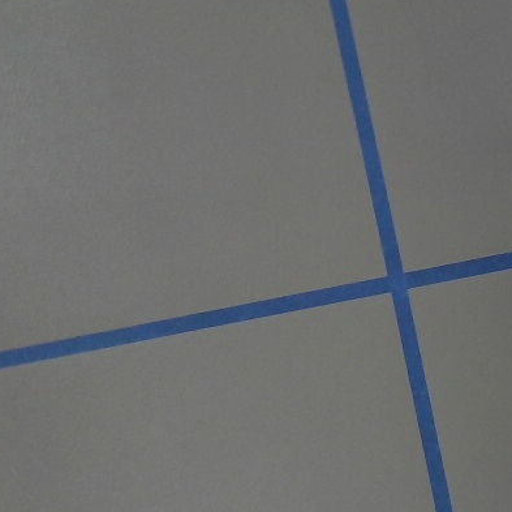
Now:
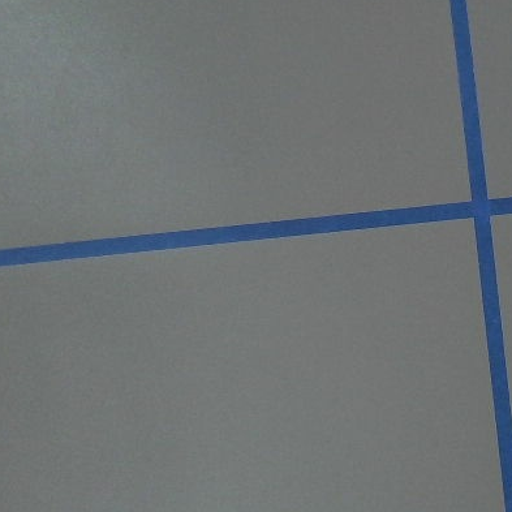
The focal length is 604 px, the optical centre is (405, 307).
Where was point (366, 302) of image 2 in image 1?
[291, 387]
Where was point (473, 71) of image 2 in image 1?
[377, 144]
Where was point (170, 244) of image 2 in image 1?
[87, 347]
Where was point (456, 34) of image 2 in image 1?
[356, 109]
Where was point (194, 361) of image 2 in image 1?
[123, 462]
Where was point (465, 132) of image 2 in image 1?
[375, 207]
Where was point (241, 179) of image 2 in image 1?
[153, 274]
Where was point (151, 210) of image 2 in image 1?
[65, 314]
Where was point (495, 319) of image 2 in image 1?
[422, 392]
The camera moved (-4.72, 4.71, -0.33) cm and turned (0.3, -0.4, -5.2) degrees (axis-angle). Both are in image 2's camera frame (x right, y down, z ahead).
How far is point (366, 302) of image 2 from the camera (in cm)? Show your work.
Same point in image 1: (291, 387)
Lens distortion: small
Corrected for the turn = (291, 387) rotated by (-0.3, 0.4, 5.2) degrees = (288, 380)
Parallax in x = 288 − 366 = -78 px
Pixels from centre = 288 − 405 = -117 px
Depth = (focal length × move right − pixels from centre × move ahead) ÷ parallax = (604 × (-4.72) − (-117) × (-0.33)) ÷ (-78) = (-2850.88 − 38.61) ÷ (-78) = -2889.49 ÷ (-78) = 37.0 cm
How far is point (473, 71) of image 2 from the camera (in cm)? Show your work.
Same point in image 1: (377, 144)
Lens distortion: small
Corrected for the turn = (377, 144) rotated by (-0.3, 0.4, 5.2) degrees = (396, 146)
Parallax in x = 396 − 473 = -77 px
Pixels from centre = 396 − 405 = -9 px
Depth = (focal length × move right − pixels from centre × move ahead) ÷ parallax = (604 × (-4.72) − (-9) × (-0.33)) ÷ (-77) = (-2850.88 − 2.97) ÷ (-77) = -2853.85 ÷ (-77) = 37.1 cm
